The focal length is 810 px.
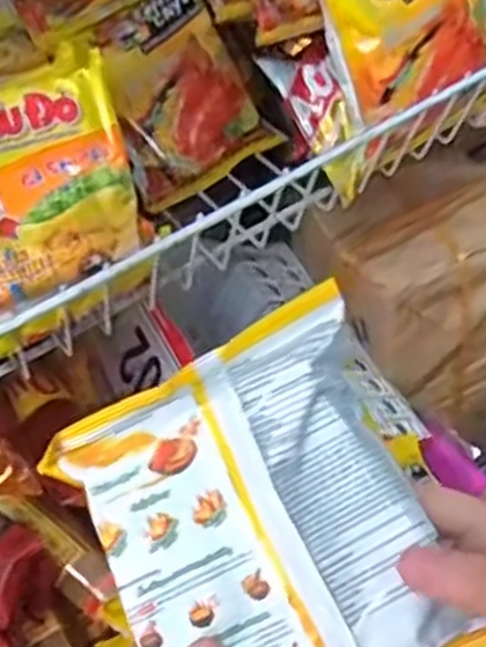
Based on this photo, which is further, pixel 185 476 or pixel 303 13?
pixel 303 13

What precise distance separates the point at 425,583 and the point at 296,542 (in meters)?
0.046

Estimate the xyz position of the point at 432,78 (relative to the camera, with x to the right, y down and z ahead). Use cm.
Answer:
(12.3, -15.6, 54.6)

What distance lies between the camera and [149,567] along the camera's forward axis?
0.278 m

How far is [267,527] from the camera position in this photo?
0.896 ft

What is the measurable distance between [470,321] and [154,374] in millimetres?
269

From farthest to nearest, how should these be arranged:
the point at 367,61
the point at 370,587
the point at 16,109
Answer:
the point at 367,61, the point at 16,109, the point at 370,587

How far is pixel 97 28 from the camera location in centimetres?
60.6

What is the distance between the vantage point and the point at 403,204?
27.53 inches

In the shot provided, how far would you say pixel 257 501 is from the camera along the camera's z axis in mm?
275

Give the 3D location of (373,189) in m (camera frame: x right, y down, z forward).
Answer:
(0.110, -0.110, 0.697)

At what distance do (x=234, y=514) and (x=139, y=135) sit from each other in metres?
0.370

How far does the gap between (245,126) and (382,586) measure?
1.399ft

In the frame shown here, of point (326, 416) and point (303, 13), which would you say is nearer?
point (326, 416)

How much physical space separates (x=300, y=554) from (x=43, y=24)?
1.547ft

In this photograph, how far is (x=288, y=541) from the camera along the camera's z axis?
0.890 ft

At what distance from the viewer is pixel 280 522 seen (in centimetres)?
27.2

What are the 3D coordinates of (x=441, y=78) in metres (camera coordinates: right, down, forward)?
(0.130, -0.157, 0.550)

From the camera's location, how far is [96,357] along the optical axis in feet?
2.232

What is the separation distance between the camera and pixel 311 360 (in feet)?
0.959

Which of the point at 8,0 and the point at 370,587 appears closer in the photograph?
the point at 370,587

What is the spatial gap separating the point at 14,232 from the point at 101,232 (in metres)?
0.047

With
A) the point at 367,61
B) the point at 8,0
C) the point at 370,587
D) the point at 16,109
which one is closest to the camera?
the point at 370,587
